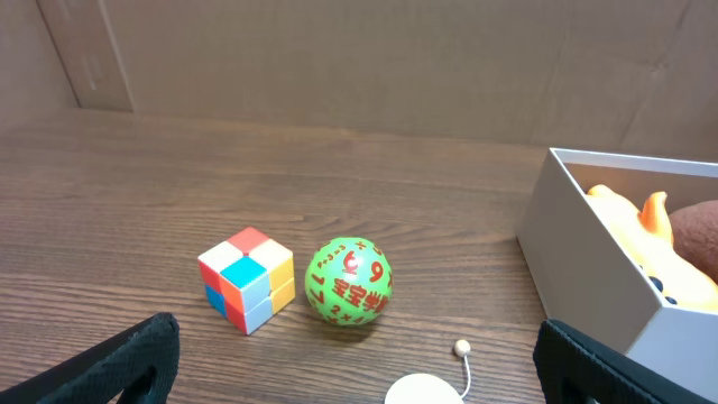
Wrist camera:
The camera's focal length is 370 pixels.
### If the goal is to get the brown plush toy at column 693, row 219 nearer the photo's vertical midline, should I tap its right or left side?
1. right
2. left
1. right

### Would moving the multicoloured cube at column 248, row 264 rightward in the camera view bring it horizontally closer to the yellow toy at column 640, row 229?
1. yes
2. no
1. yes

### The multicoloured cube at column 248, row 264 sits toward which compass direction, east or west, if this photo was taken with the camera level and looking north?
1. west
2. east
1. west

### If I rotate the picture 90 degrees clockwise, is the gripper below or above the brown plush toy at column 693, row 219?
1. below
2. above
2. above

